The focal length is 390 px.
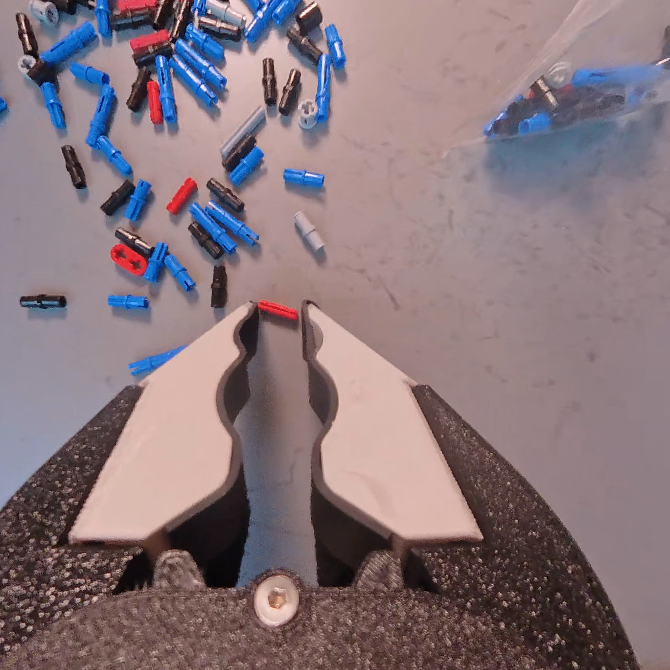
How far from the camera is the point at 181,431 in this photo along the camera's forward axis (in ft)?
0.259

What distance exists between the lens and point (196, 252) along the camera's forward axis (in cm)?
15.3

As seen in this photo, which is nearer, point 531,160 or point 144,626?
point 144,626

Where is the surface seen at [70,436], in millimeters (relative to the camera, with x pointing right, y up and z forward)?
(-107, -41, 144)

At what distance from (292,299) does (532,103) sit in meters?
0.120

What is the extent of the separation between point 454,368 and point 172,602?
0.131 meters

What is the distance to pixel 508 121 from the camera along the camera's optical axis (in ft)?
0.546

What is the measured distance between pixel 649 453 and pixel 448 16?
7.28 inches

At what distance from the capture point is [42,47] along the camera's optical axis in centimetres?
15.2

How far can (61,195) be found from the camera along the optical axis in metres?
0.149

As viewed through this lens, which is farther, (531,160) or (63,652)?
(531,160)

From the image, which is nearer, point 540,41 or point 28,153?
point 28,153

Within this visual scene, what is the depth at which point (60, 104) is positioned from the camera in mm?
148

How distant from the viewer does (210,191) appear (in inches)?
6.09

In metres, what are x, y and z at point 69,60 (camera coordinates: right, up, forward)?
(-0.109, 0.111, 0.152)

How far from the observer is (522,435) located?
6.28 inches

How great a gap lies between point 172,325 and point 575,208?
0.533 feet
